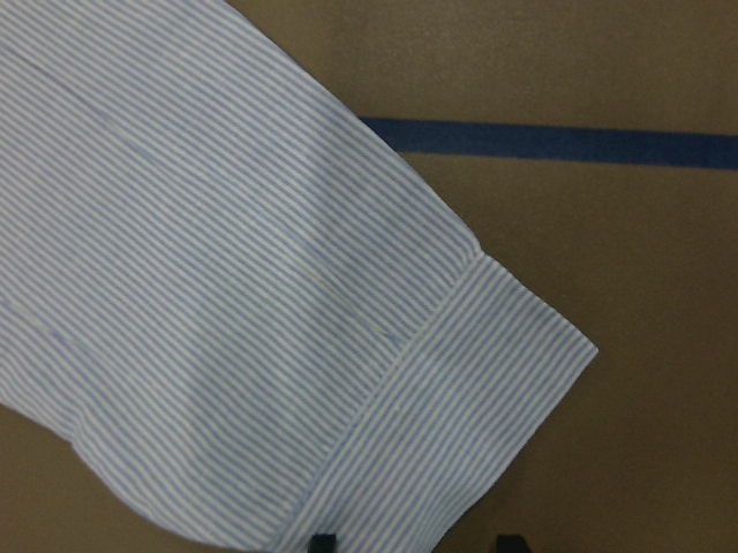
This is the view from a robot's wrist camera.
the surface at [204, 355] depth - 16.1 centimeters
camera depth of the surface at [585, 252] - 15.6 centimeters
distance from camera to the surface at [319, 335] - 16.0 centimeters
